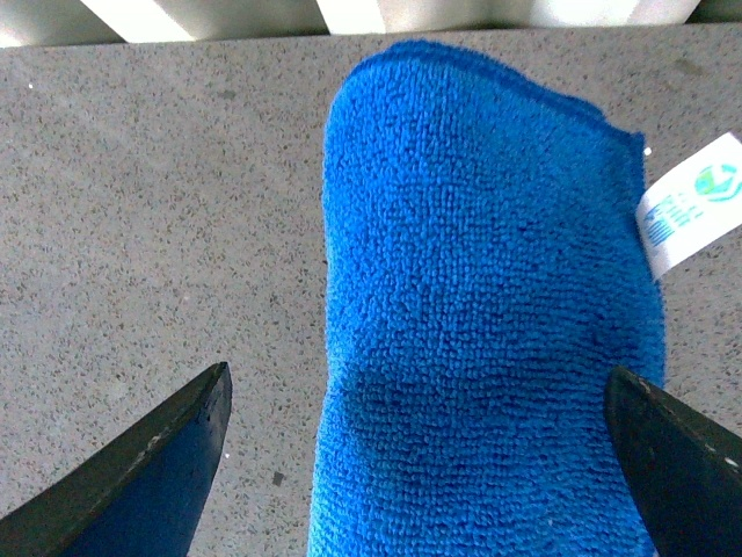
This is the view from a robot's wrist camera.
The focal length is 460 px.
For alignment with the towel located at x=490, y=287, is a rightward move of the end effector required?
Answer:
Yes.
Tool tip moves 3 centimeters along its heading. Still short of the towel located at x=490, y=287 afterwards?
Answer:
No.
